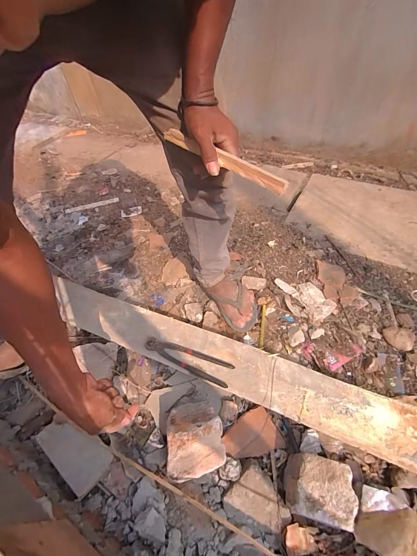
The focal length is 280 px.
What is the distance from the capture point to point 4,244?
1.039ft

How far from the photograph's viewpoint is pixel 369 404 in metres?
0.571

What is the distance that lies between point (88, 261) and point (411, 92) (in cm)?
145.6

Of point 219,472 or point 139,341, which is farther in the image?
point 139,341

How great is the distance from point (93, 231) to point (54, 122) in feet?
5.002

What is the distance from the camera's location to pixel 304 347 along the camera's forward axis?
2.531 feet

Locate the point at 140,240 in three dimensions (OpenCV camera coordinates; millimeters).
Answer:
(-268, -146, 1077)

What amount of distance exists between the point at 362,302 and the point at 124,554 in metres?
0.845

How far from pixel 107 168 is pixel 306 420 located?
5.189 feet

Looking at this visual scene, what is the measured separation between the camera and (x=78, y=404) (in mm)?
397

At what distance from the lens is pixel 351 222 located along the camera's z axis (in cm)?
112.4

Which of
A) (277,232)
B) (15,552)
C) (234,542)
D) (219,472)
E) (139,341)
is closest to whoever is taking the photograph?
(15,552)

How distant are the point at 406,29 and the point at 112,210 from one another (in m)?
1.314

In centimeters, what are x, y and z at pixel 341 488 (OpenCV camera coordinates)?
(23.8, 37.8, 49.4)

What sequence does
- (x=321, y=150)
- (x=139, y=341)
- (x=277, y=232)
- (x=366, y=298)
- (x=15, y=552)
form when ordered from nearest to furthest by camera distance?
(x=15, y=552) < (x=139, y=341) < (x=366, y=298) < (x=277, y=232) < (x=321, y=150)

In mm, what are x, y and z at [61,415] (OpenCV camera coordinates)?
(-340, 319, 638)

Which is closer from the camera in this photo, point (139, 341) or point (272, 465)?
point (272, 465)

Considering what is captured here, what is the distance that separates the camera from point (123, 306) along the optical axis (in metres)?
0.772

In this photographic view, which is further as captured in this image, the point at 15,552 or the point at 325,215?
the point at 325,215

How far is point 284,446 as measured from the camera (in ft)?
2.040

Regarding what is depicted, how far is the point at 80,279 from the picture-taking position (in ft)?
3.159

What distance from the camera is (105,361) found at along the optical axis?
709 millimetres

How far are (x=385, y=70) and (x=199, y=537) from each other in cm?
163.0
